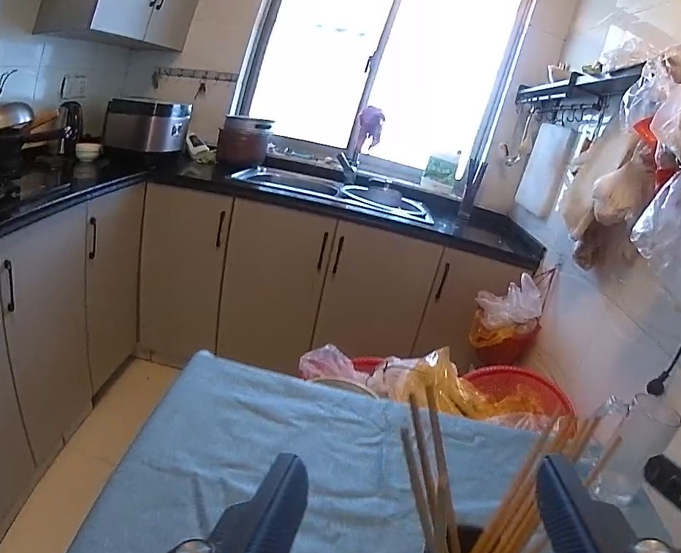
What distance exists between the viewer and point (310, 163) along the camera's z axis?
1.951m

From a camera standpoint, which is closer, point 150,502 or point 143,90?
point 150,502

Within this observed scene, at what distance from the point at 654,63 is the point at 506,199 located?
1174 mm

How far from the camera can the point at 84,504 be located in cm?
103.0

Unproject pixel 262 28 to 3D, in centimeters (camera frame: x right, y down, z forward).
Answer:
(-40.2, -114.8, 184.0)

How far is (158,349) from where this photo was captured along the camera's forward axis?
5.624 feet

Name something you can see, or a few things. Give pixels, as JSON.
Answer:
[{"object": "blue-clothed table", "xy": [281, 443]}]

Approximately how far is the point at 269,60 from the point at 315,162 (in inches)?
22.03

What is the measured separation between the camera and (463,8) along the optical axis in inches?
68.62

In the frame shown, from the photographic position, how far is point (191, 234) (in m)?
1.537

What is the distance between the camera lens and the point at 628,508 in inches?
18.35

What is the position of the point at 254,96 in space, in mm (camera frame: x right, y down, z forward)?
(-427, -851, 1979)

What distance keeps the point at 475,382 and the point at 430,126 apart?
130.9 cm

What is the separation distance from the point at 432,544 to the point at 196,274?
146.0cm

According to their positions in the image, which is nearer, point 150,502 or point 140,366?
point 150,502

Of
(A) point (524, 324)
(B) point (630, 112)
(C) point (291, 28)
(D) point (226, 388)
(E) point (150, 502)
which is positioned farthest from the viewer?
(C) point (291, 28)

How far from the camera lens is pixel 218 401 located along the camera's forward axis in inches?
21.34

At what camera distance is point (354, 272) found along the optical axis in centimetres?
152.6
